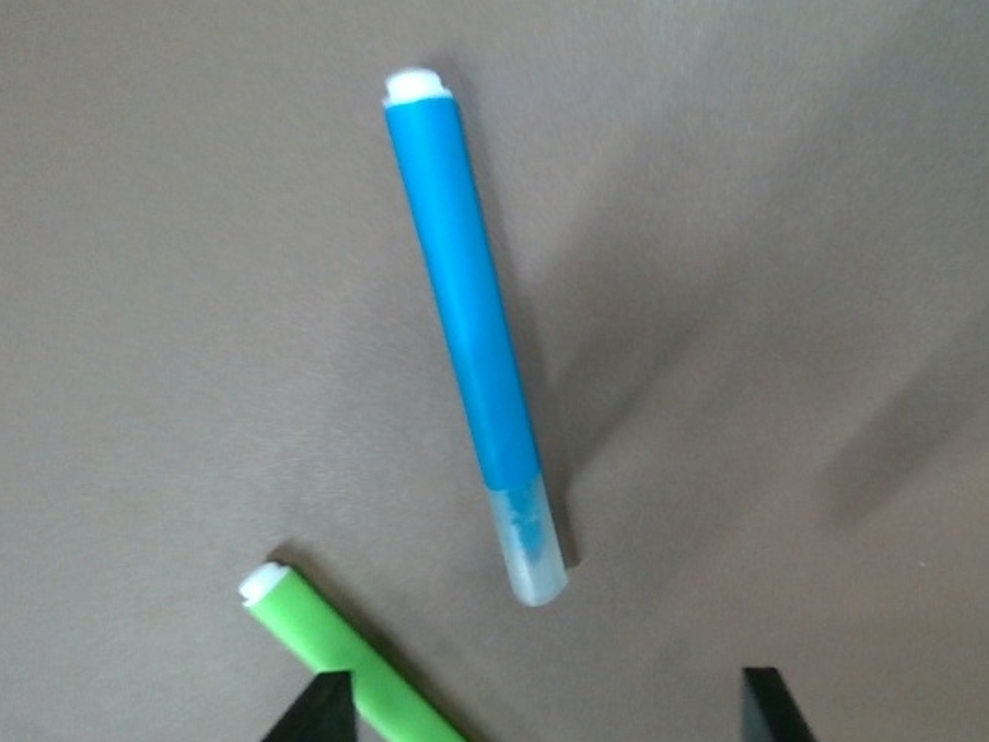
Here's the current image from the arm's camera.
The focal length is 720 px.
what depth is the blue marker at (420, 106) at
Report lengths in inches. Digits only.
5.9
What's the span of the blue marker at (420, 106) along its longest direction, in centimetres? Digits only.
13.3
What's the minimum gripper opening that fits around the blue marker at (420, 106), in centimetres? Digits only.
1.4
